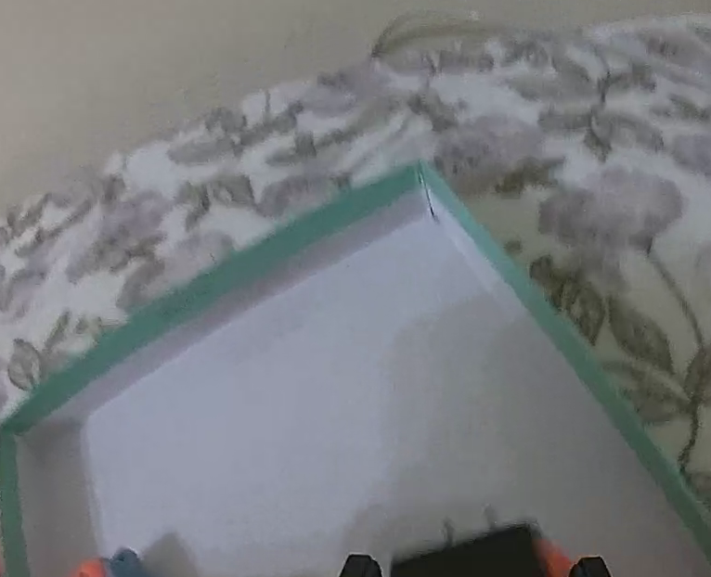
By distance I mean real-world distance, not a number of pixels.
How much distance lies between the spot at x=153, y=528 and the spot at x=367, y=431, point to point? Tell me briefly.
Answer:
I'd say 95 mm.
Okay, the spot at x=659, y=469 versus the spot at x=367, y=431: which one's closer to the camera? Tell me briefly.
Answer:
That would be the spot at x=659, y=469.
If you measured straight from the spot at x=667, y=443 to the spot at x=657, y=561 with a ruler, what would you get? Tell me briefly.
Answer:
Around 42 mm, point to point.
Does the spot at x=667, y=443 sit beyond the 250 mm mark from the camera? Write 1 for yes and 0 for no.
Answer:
0
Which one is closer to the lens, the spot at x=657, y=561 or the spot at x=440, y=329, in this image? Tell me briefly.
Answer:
Closer: the spot at x=657, y=561
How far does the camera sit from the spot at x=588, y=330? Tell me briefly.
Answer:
Maybe 199 mm.
